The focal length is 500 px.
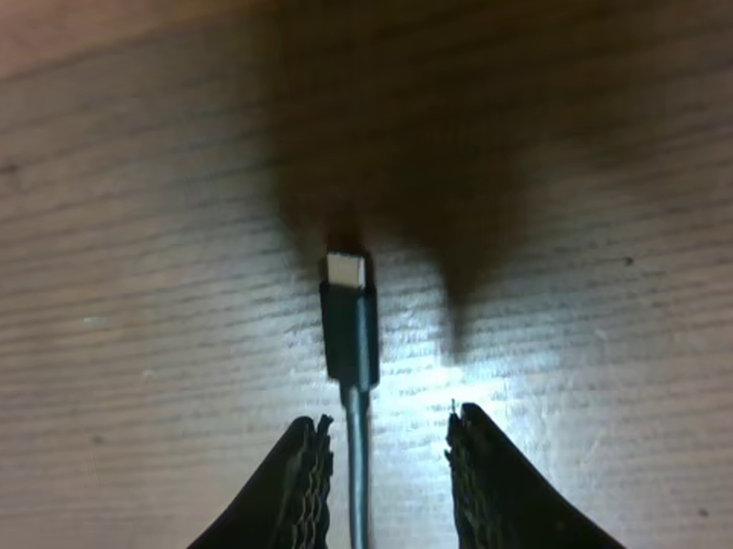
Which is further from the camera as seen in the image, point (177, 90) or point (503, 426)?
point (503, 426)

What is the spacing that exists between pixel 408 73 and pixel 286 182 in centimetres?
3.0

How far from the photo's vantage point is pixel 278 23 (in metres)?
0.084

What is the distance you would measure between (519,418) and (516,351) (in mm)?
18

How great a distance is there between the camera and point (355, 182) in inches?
3.69

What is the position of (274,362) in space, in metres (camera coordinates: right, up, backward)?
(-0.021, -0.020, -0.112)

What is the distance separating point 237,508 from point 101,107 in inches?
2.96

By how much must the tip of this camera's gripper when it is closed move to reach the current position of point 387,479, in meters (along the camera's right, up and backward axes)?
(0.004, -0.017, -0.028)

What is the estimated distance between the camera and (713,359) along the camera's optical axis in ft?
0.331

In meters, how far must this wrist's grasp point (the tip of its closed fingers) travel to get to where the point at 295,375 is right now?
0.027

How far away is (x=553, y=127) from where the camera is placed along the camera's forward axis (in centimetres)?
8.6

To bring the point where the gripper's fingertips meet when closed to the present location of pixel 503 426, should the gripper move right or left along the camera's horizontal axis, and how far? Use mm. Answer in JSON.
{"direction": "right", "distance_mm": 30}

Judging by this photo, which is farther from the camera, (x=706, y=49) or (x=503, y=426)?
(x=503, y=426)

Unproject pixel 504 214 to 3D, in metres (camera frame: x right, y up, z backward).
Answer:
(0.026, 0.011, -0.093)

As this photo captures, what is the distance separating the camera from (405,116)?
0.088 metres

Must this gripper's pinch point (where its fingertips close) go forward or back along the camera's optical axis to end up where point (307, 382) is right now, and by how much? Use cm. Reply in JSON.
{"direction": "forward", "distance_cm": 1.9}

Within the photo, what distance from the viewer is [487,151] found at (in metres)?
0.089

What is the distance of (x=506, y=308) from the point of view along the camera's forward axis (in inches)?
3.97

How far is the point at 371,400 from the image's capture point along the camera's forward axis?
0.114 m

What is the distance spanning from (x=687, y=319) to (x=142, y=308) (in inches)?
4.50

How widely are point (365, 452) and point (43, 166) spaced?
0.093 m

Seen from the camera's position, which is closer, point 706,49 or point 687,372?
point 706,49

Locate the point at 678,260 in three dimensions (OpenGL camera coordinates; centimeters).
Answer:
(6.0, 0.3, -9.3)

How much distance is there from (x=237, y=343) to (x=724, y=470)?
0.115 metres

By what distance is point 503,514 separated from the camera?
0.070 meters
